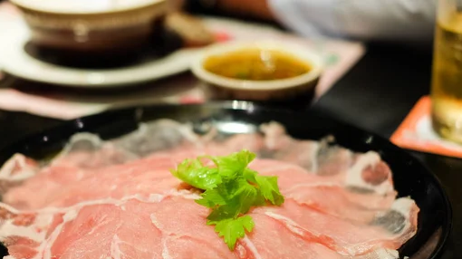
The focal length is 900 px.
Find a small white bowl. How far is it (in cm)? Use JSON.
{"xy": [260, 86], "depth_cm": 62.7}
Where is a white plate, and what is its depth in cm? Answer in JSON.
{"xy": [79, 77], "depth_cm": 68.9}
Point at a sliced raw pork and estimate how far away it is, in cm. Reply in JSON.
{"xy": [168, 243], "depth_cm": 44.5}
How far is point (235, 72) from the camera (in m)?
0.68
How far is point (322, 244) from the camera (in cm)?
45.3
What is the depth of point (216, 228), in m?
0.45
